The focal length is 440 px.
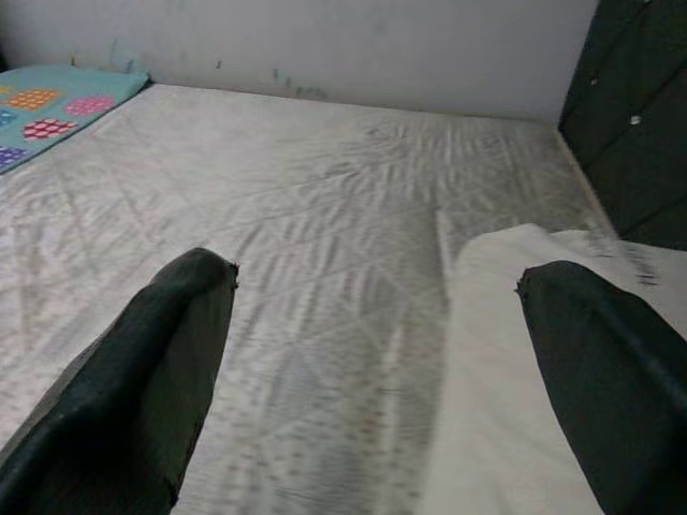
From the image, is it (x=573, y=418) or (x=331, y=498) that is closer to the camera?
(x=573, y=418)

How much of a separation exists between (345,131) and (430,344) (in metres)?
0.68

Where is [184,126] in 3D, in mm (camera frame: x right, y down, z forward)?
(-396, -321, 1091)

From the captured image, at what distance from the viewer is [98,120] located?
1111 millimetres

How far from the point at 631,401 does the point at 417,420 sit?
0.46m

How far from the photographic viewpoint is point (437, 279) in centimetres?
67.8

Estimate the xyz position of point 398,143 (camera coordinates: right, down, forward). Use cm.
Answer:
(13.2, -26.6, 104.6)

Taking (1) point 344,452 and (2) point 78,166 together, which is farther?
(2) point 78,166

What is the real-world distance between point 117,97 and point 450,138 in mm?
909

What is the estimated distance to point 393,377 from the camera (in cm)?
53.5

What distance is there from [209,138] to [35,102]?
20.83 inches

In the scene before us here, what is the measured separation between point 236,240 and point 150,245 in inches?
5.35

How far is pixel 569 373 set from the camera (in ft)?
0.28

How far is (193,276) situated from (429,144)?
40.56 inches

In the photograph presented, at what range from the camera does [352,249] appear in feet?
2.38

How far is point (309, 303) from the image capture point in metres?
0.62

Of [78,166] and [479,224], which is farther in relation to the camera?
[78,166]

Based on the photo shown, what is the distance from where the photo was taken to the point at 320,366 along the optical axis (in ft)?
1.76

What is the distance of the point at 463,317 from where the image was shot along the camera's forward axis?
0.50m

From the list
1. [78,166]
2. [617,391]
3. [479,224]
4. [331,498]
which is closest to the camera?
[617,391]

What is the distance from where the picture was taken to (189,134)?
1.06 meters

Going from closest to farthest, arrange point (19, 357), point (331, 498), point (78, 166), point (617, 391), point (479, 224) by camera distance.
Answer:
point (617, 391) → point (331, 498) → point (19, 357) → point (479, 224) → point (78, 166)

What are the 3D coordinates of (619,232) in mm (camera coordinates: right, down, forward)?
(478, -40, 759)
